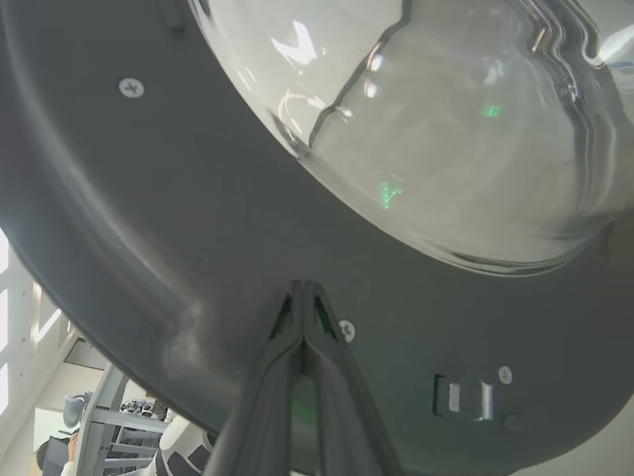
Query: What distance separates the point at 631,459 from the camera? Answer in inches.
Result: 15.2 inches.
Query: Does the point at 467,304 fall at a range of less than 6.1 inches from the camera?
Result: Yes.
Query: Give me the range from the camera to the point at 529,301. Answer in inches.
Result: 5.2 inches.
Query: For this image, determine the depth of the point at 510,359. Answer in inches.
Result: 4.8 inches.
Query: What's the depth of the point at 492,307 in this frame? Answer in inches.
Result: 4.9 inches.
